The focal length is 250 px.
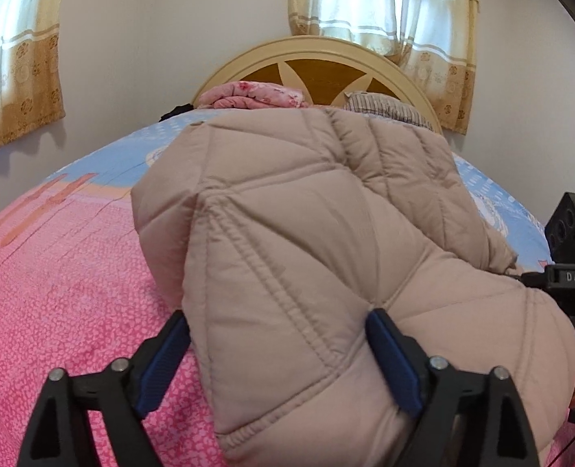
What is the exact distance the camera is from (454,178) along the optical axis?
166 millimetres

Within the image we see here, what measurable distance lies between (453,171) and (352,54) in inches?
66.56

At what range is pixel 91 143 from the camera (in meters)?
1.20

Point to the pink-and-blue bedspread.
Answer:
[47,293]

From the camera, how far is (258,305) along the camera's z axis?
0.08 m

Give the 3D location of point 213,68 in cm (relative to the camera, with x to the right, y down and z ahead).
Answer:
(-53.9, -126.3, 152.9)

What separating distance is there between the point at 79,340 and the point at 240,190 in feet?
0.63

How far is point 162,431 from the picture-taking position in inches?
4.13

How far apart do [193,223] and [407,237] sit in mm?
108

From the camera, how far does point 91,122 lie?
1.14 meters

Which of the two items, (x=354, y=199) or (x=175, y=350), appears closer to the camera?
(x=175, y=350)

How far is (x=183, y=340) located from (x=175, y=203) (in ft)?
0.19

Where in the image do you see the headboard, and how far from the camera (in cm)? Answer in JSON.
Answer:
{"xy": [308, 55], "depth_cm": 139.0}

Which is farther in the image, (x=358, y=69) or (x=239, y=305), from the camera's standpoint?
(x=358, y=69)

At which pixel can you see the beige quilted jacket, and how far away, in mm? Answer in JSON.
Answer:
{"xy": [324, 261], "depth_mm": 96}

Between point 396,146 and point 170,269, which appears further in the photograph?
point 396,146

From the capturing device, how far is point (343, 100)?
1521mm

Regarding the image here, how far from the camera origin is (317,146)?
0.455 feet

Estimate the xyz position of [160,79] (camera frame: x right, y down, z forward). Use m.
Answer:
(-1.025, -1.294, 1.573)

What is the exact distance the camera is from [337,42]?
4.294 ft
